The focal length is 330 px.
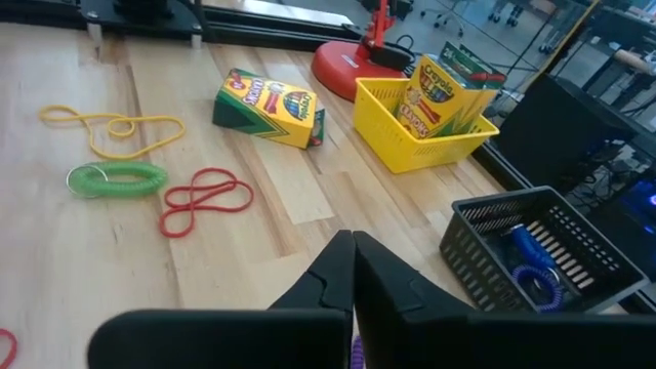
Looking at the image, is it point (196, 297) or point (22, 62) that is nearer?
point (196, 297)

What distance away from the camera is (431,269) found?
28.7 cm

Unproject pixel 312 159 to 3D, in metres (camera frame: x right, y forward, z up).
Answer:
(-0.014, 0.339, 0.029)

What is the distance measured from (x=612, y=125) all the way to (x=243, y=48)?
221.0 centimetres

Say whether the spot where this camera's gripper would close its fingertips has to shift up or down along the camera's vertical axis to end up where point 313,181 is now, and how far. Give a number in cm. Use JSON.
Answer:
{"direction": "up", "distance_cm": 2.4}

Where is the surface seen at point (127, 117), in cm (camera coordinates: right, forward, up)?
(-17.7, 29.5, 6.3)

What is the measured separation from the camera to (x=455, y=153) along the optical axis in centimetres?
39.0

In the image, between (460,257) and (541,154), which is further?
(541,154)

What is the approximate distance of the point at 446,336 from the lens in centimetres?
4.2

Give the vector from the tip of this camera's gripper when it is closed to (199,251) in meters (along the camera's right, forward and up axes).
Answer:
(-0.098, 0.121, -0.026)

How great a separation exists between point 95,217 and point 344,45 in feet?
1.384

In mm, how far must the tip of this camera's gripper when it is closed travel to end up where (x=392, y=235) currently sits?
200

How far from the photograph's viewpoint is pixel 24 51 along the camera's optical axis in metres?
0.315

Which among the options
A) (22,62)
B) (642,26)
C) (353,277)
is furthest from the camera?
(642,26)

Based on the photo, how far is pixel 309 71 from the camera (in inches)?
18.83

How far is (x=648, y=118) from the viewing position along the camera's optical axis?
221.7 centimetres

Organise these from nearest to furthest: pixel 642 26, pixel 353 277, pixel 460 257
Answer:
pixel 353 277 < pixel 460 257 < pixel 642 26

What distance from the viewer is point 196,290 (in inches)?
8.31

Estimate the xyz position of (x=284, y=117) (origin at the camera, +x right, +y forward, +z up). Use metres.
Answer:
(-0.041, 0.328, 0.069)

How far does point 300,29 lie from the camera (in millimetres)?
546

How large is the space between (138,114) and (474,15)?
512.7cm

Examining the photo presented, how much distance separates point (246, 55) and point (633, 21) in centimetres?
284.3

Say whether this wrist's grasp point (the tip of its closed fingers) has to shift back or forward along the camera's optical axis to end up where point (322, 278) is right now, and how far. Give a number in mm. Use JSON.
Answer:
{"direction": "back", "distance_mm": 37}

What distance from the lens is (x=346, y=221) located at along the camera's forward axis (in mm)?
294

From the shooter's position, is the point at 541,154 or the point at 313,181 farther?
the point at 541,154

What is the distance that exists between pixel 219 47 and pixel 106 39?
0.129 metres

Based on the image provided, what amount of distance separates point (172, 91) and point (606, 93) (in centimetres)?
309.5
